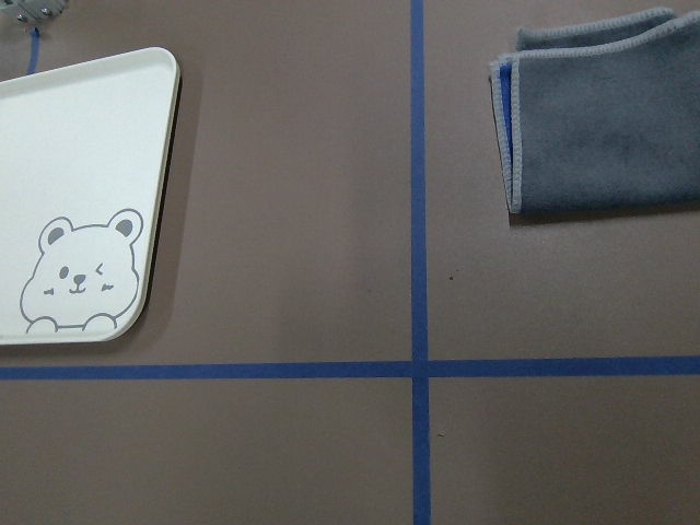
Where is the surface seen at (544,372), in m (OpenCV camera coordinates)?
(0.110, 0.064, 0.289)

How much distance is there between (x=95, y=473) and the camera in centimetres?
35.1

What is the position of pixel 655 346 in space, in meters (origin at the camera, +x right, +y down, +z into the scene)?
(0.167, 0.047, 0.277)

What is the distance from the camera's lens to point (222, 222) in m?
0.386

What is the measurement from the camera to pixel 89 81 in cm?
48.0

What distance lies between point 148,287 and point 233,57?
0.686 feet

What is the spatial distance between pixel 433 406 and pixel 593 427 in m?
0.087

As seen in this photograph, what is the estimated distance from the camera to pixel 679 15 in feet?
1.092

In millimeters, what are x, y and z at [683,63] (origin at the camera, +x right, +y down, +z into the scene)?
(203, -121, 308)

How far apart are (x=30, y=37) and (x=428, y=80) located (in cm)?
43.8

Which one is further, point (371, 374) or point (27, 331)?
point (27, 331)

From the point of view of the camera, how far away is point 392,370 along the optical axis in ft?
1.032

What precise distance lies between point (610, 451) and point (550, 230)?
0.424 feet

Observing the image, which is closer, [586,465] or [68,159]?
[586,465]

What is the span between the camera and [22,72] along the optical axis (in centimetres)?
51.5

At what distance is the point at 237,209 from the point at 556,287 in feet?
0.760

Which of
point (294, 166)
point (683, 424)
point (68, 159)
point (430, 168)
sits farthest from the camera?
point (68, 159)

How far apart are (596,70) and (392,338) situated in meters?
0.218

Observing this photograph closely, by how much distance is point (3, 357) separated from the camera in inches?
16.00

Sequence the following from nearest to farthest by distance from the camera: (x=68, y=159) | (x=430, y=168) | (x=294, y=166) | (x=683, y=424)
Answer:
1. (x=683, y=424)
2. (x=430, y=168)
3. (x=294, y=166)
4. (x=68, y=159)

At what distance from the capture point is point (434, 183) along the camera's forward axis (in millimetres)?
345

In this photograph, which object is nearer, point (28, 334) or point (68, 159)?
point (28, 334)

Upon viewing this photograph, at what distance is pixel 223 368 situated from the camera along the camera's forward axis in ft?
1.141
